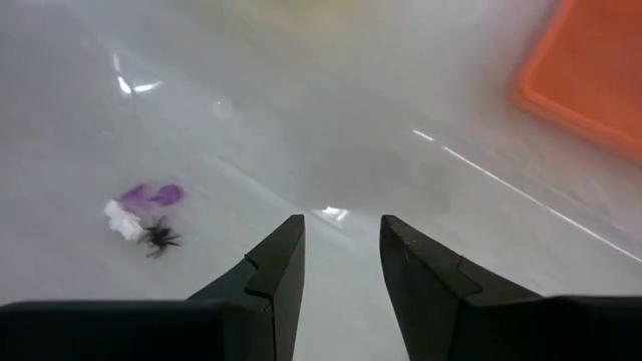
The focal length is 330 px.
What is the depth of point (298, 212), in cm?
22.8
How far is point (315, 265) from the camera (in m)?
0.229
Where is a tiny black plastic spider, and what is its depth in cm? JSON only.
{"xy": [158, 236], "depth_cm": 24.4}
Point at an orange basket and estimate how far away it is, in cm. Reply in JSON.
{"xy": [580, 76], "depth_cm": 19.4}
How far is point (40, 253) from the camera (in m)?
0.262
